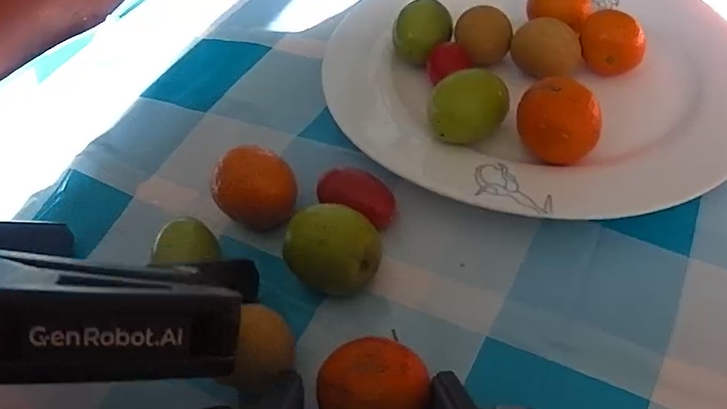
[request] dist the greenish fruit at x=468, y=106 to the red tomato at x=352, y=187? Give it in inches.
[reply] 2.1 in.
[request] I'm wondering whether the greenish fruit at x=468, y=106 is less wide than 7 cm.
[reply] Yes.
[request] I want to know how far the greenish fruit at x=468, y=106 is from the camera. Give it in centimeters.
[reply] 20.7 cm.
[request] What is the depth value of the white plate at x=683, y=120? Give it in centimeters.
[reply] 20.7 cm.
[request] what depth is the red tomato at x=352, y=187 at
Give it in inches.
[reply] 8.1 in.
